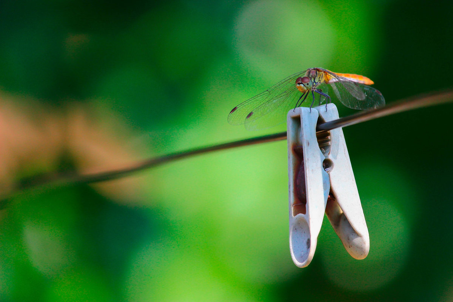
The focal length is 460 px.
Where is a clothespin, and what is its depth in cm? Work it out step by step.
Location: (321, 186)
Edge pixels: (308, 108), (351, 255)
Span in the image = √((351 − 308)² + (255 − 108)²) = 153 px
Actual span ≈ 6.4 cm
Depth = focal length × actual span ÷ span in the image = 460 × 6.4 ÷ 153 = 19.2 cm
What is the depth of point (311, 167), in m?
0.187
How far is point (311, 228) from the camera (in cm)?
17.9
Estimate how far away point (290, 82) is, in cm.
27.7
